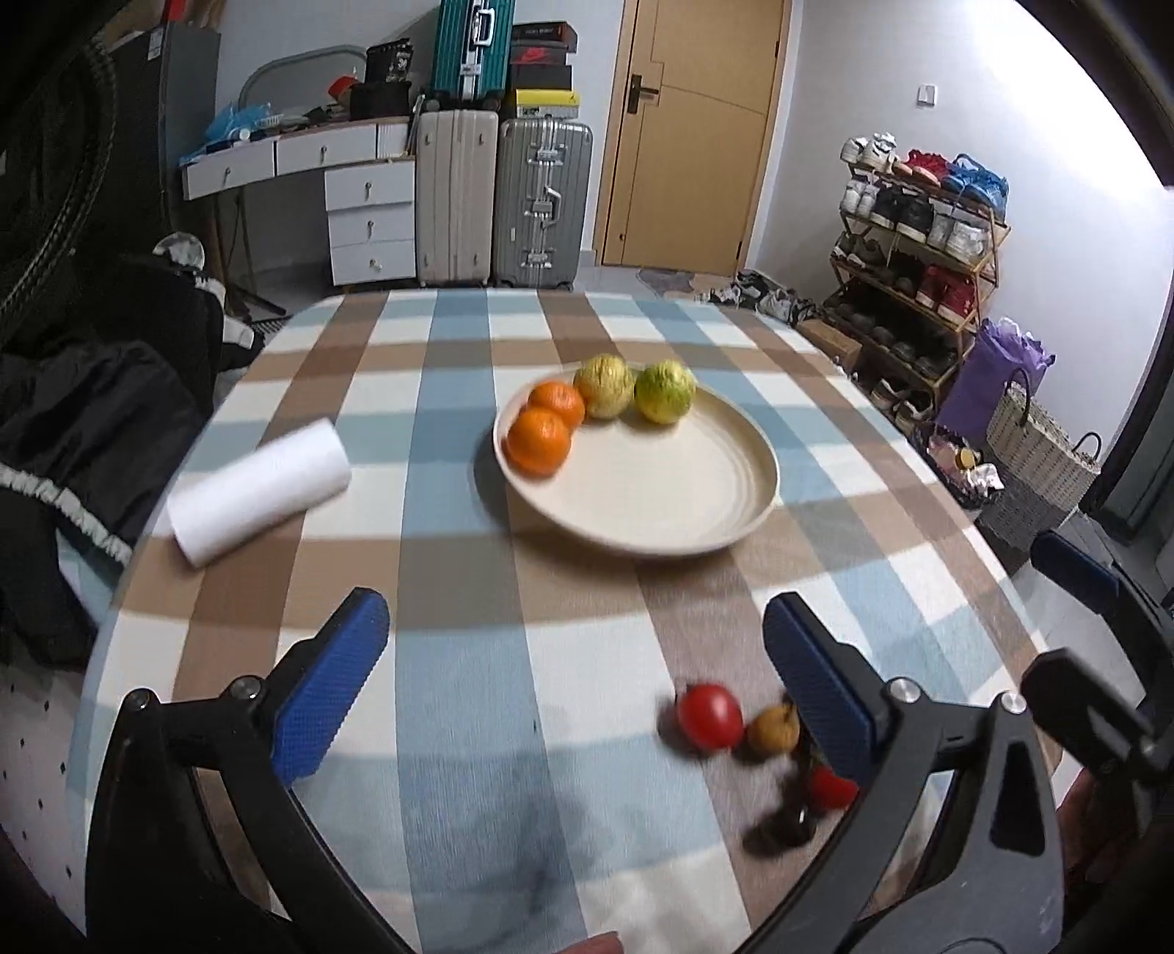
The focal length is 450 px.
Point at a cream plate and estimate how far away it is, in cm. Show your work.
Pixel: (660, 492)
Endpoints: (497, 459), (779, 481)
Apparent size = sqrt((779 - 497)^2 + (481 - 459)^2) = 283 px
Physical size: about 22.1 cm
Depth = focal length * physical size / apparent size = 450 * 22.1 / 283 = 35.1 cm
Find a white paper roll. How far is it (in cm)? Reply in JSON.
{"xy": [259, 487], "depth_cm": 25.0}
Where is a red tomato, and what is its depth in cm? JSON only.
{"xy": [709, 716], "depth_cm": 19.0}
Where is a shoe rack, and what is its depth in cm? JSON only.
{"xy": [916, 243], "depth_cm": 123.3}
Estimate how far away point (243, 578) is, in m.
0.236
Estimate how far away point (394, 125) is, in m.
1.416
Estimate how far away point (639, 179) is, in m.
2.312
